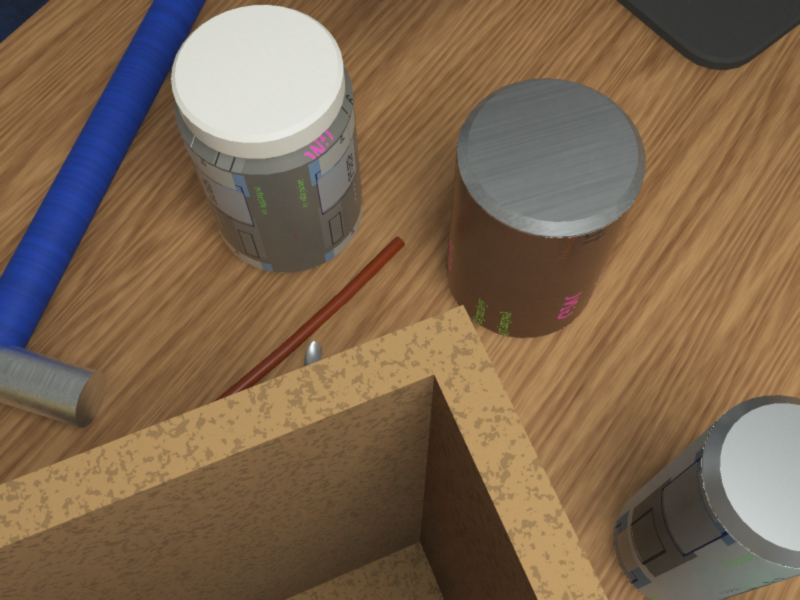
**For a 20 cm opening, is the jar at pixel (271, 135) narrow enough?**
yes

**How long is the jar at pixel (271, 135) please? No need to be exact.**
approximately 13 cm

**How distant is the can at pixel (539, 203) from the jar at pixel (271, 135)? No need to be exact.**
approximately 11 cm

